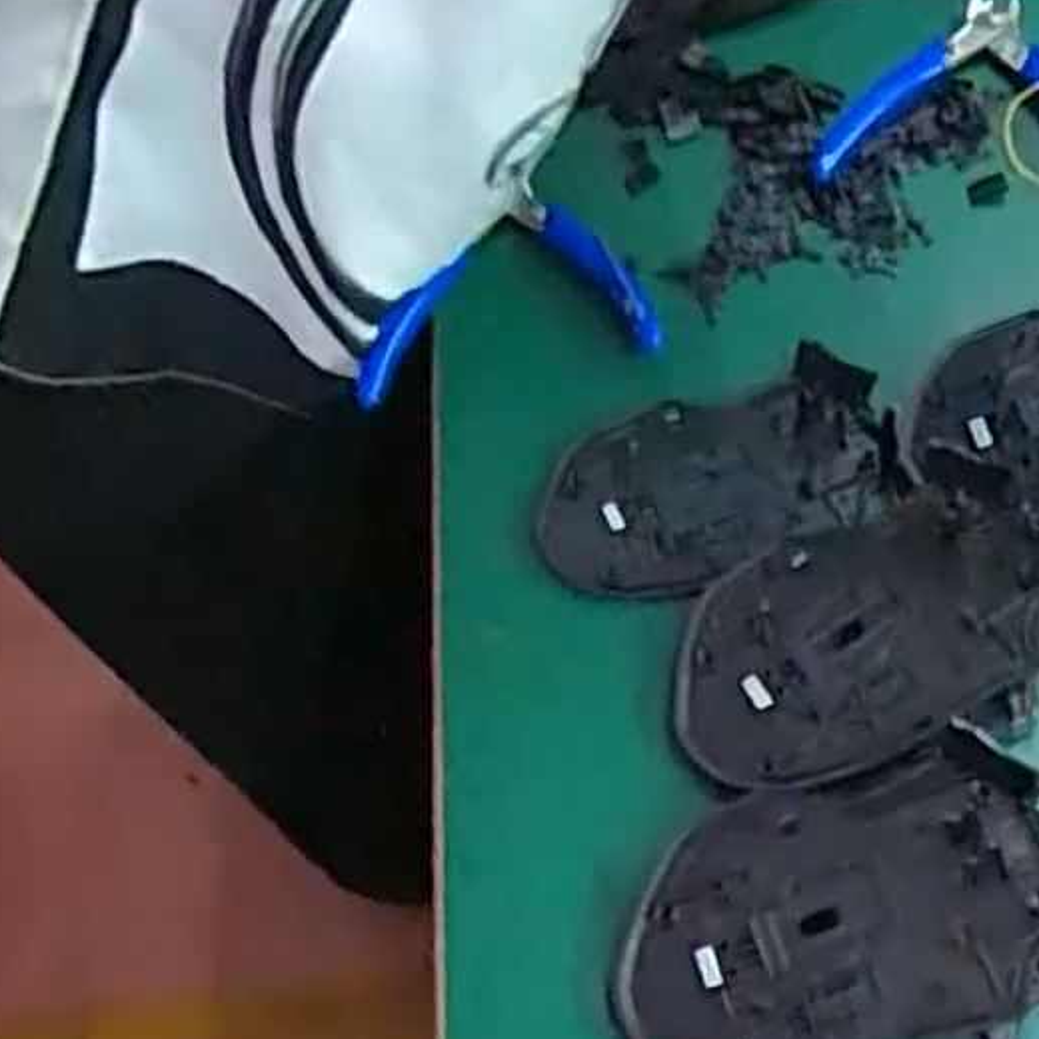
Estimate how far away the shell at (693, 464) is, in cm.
44.6
